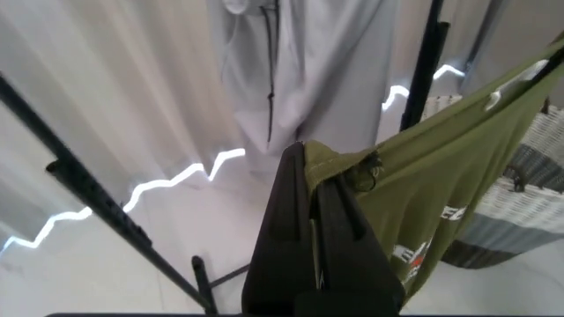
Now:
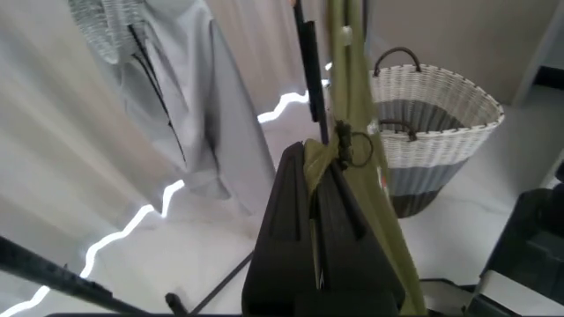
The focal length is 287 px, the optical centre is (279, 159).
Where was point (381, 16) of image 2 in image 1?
[502, 38]
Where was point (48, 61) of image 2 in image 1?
out of view
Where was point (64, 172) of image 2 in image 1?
[137, 109]
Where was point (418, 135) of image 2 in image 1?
[527, 187]
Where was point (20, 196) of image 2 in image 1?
[95, 121]
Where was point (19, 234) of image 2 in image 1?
[85, 154]
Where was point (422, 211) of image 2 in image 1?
[486, 268]
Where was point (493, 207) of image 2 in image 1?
out of view
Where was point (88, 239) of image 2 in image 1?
[138, 177]
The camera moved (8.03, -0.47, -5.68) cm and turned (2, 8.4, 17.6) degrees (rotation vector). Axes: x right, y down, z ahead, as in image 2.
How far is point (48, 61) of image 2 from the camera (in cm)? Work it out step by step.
In image 1: out of view, so can't triangulate
Depth by eye ≈ 85.0 cm
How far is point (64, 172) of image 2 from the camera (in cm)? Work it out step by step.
In image 1: (137, 109)
Lens distortion: small
With the camera's turn undone = (137, 109) rotated by (-2, -8.4, -17.6) degrees = (73, 171)
Disparity in x = 73 - 64 = 9 px, too small to triangulate
Depth by eye ≈ 101.4 cm
